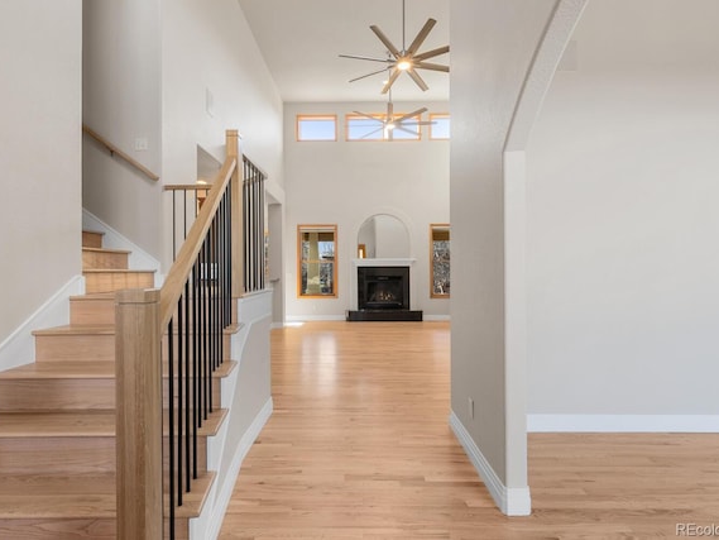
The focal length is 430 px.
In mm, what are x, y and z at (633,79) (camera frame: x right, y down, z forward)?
(2042, -1421, 3239)

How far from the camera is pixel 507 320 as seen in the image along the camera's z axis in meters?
2.16

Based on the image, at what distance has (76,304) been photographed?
2.84m

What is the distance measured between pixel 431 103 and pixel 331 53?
3.20m

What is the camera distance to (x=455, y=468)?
8.60 ft

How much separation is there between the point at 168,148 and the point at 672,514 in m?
4.70

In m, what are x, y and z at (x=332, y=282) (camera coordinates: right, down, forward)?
(-0.63, 0.30, 10.18)

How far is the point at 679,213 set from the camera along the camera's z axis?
3.24 metres

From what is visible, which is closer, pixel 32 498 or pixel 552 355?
pixel 32 498

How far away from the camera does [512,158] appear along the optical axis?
2.15m

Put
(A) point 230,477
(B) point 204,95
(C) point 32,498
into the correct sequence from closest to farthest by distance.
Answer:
(C) point 32,498 → (A) point 230,477 → (B) point 204,95

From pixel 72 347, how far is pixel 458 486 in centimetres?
235

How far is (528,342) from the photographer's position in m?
3.23

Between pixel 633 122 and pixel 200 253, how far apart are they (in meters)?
3.21

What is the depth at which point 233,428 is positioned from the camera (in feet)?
7.91

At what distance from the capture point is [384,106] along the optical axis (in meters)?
10.3

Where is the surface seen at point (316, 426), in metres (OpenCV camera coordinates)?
(-0.33, 1.20, 3.28)

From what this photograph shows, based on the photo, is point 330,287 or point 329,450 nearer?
point 329,450

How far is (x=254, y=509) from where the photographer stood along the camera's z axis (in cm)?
218

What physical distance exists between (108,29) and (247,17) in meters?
3.07

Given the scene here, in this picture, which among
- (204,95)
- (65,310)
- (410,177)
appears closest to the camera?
(65,310)

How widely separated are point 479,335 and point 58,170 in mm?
2895

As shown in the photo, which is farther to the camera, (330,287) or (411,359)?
(330,287)
